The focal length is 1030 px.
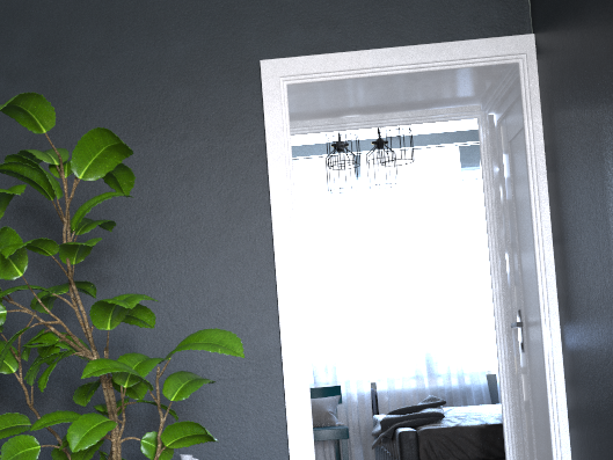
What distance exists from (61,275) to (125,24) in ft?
3.67

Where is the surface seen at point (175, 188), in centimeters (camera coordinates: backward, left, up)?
(-440, 56, 18)

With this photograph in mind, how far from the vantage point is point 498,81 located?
194 inches

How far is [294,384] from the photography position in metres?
4.26

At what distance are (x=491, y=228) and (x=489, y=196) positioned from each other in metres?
0.17

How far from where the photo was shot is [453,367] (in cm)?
880

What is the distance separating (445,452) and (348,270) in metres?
3.02

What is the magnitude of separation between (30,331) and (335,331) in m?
4.78

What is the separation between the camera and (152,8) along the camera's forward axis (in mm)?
4504

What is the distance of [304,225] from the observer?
8.94 m

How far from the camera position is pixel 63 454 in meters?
3.50

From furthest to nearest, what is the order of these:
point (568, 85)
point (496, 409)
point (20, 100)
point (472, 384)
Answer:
1. point (472, 384)
2. point (496, 409)
3. point (568, 85)
4. point (20, 100)

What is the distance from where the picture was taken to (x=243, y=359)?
14.1 ft

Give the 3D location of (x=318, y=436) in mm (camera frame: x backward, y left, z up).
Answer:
(-8109, -96, -1638)

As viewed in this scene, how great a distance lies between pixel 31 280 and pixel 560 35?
2341 mm

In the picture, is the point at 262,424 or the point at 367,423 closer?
the point at 262,424

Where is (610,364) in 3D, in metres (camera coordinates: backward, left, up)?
(-3.66, -1.05, -0.47)

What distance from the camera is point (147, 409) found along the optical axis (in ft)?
14.0

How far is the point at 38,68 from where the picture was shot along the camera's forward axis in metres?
4.47

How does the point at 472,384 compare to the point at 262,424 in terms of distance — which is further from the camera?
the point at 472,384

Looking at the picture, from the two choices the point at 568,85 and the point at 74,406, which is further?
the point at 74,406

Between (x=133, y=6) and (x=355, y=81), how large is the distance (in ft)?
3.40

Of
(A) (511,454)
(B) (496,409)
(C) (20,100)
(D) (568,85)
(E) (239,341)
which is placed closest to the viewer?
(E) (239,341)
